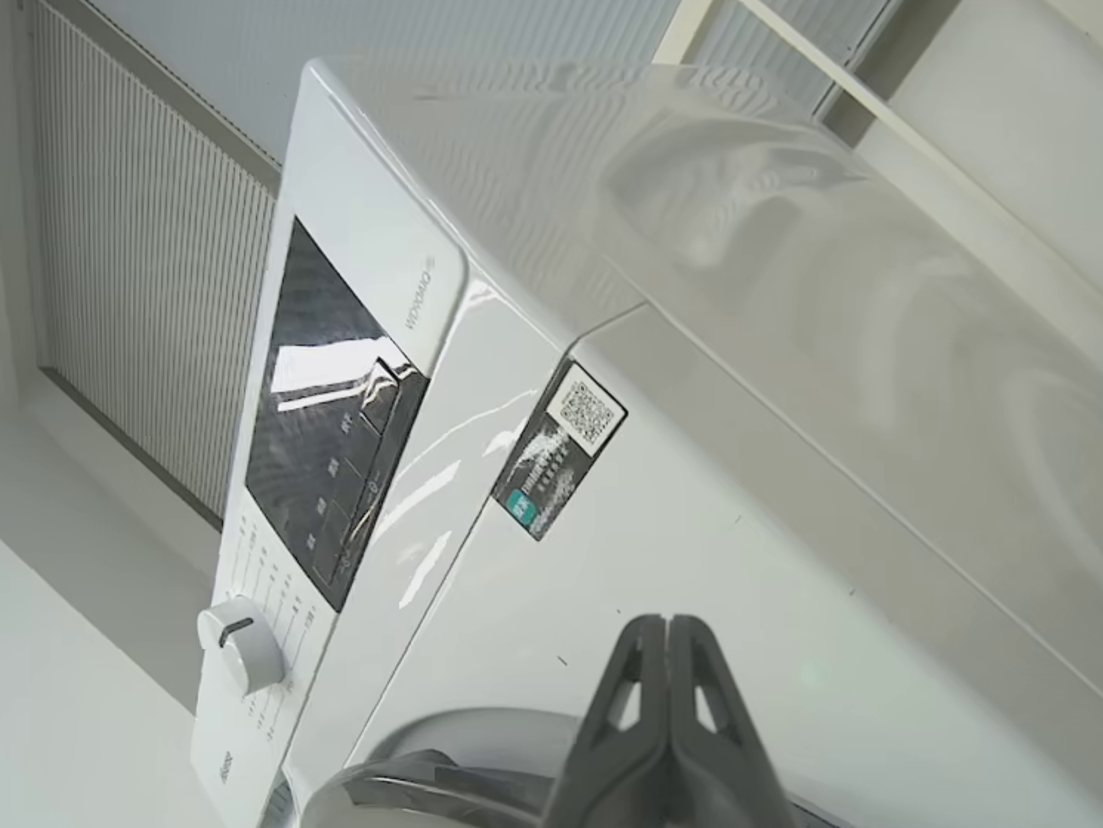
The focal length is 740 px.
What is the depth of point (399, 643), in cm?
32.6
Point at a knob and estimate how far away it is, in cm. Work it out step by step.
Pixel: (237, 635)
Endpoints: (219, 604), (261, 688)
Apparent size = sqrt((261 - 219)^2 + (688 - 604)^2) = 94 px
Actual size ≈ 5.1 cm
Distance = focal length * actual size / apparent size = 740 * 5.1 / 94 = 40.1 cm
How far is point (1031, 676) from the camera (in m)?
0.233
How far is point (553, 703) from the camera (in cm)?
29.0
